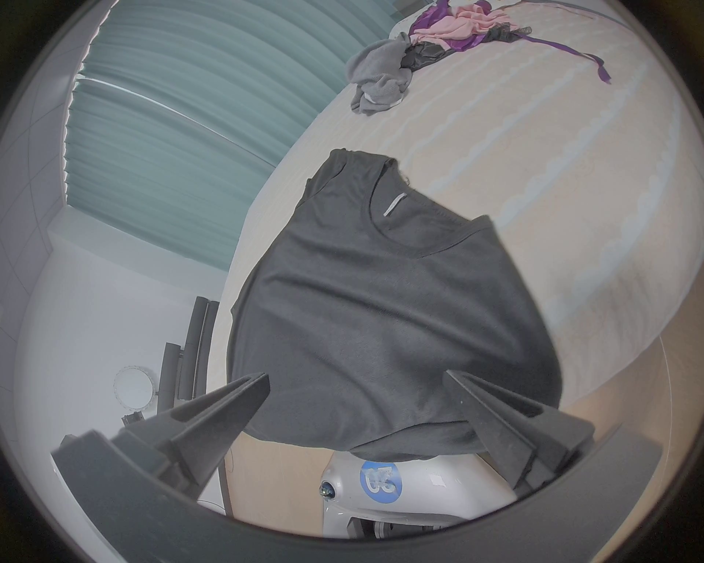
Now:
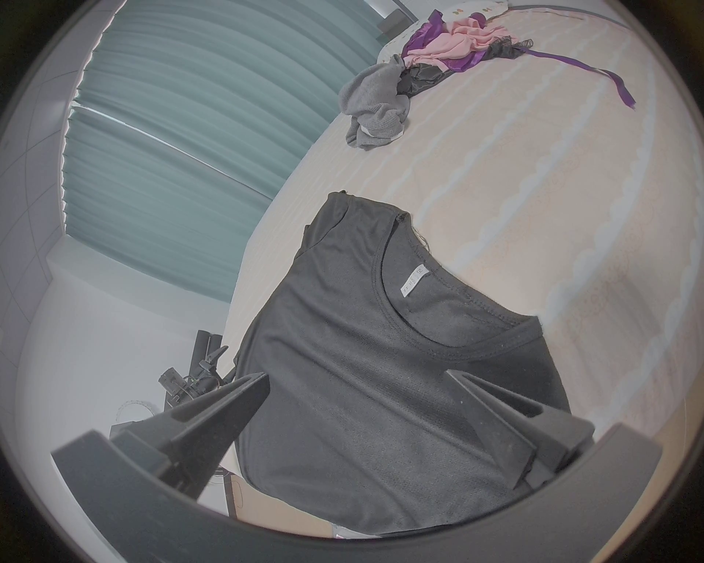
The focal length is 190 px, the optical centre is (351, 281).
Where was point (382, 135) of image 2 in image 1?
[382, 102]
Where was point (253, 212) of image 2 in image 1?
[256, 179]
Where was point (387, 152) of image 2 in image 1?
[385, 116]
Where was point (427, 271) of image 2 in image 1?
[405, 194]
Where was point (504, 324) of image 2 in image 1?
[463, 228]
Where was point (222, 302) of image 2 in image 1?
[221, 270]
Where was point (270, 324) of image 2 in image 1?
[269, 268]
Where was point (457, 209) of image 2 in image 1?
[435, 153]
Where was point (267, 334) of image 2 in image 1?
[266, 277]
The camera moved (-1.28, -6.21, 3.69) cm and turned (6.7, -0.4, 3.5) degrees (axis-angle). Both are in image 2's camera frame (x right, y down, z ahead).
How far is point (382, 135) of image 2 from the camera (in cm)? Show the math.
Same point in image 1: (382, 102)
Lens distortion: too large to triangulate
Estimated depth ≈ 29.9 cm
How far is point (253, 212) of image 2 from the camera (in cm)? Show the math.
Same point in image 1: (256, 179)
Lens distortion: too large to triangulate
Estimated depth ≈ 157.8 cm
